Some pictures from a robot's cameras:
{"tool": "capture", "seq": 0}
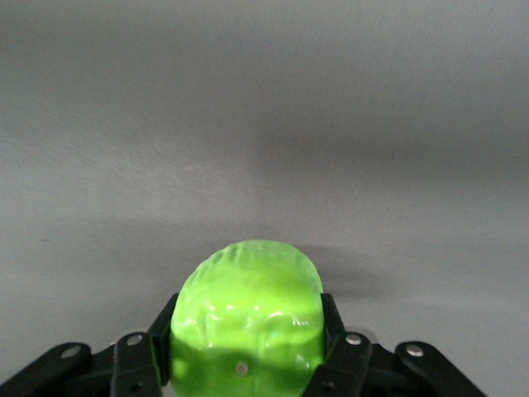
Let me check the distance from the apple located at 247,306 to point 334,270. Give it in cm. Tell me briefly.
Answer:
10.4 cm or so.
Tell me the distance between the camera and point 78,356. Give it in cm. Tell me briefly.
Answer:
It's about 10.4 cm away.
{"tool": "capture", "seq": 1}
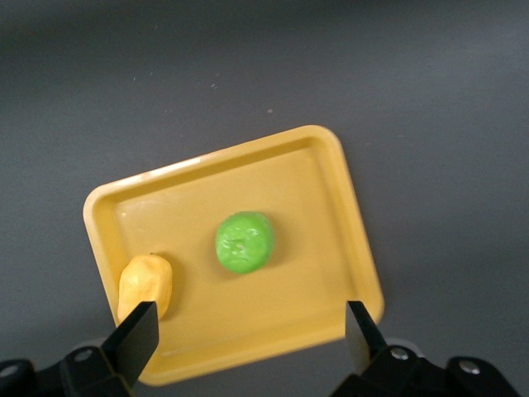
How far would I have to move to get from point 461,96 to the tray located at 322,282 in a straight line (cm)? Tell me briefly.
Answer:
Around 30.2 cm.
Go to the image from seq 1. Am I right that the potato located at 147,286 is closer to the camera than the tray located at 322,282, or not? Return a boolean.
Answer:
True
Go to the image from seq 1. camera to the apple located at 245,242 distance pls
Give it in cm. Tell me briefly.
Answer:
That's 36.8 cm.
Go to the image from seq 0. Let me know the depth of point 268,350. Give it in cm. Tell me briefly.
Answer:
Depth: 11.2 cm.
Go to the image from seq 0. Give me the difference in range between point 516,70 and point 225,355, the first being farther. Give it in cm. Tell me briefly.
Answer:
Just about 9.1 cm.
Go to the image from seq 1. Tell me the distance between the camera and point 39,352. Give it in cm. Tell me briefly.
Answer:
It's about 42.8 cm away.
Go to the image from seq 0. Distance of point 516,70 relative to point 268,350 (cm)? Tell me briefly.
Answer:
22.7 cm or so.
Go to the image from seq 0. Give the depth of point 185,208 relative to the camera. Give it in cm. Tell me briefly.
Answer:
20.7 cm.
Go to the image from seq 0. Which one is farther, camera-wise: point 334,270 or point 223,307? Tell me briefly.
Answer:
Point 334,270 lies farther out.
